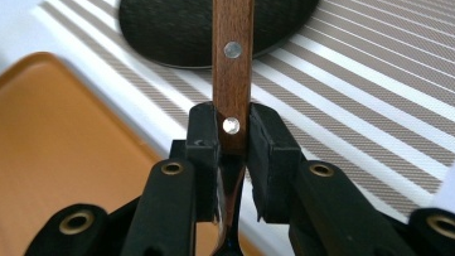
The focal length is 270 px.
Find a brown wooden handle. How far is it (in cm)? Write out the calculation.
Position in the image: (236, 69)
Edge pixels: (213, 53), (251, 54)
Size in pixels = √((251 - 213)² + (54 - 53)²) = 38 px
Real size ≈ 1.2 cm
Depth = focal length · real size / size in pixels = 270 · 1.2 / 38 = 8.5 cm
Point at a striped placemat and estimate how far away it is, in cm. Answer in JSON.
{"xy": [364, 82], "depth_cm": 21.7}
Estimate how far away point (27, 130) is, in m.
0.26
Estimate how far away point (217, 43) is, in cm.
8.5
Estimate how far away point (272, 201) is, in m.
0.07
